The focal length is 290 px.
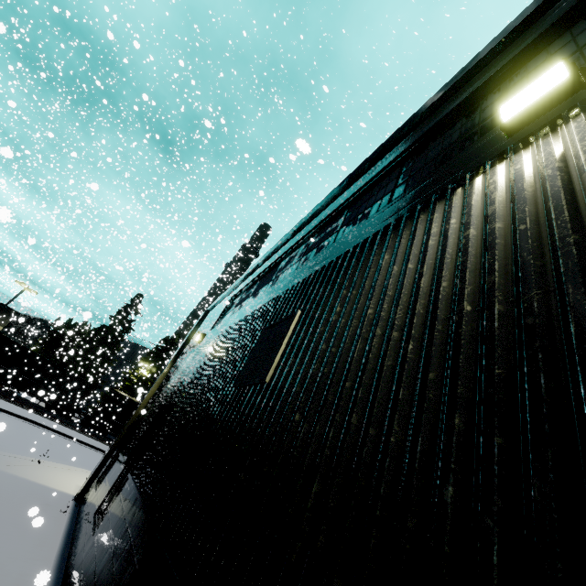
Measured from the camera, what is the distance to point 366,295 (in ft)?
8.65

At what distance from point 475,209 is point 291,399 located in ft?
6.85

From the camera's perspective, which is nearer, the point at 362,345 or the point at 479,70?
the point at 362,345

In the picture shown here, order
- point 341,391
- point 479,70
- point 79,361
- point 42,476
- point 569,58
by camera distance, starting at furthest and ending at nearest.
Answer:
point 79,361 > point 42,476 > point 479,70 > point 569,58 > point 341,391

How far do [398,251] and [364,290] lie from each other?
1.53 feet

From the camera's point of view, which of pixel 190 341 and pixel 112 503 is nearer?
pixel 112 503

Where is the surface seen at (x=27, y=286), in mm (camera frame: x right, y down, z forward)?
(-28809, -744, 31734)

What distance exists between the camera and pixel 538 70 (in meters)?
2.95

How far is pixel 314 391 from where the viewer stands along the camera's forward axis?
236cm

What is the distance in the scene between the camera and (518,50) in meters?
3.28

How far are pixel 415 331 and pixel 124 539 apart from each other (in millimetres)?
4605

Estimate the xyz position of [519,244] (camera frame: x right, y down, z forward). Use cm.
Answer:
(125, -27, 161)

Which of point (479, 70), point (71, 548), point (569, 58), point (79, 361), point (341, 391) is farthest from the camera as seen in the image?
point (79, 361)

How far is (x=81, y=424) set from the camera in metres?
33.5

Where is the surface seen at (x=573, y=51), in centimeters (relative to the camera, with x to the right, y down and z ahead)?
(253, -218, 265)

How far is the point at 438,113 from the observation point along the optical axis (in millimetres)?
4219

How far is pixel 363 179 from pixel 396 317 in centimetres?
411

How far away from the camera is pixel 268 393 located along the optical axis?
3.03m

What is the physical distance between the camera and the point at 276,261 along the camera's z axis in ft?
25.4

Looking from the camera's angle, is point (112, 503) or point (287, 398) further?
point (112, 503)

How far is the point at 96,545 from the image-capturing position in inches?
185

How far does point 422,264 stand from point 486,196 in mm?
639

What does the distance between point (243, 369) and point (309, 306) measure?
4.42 ft
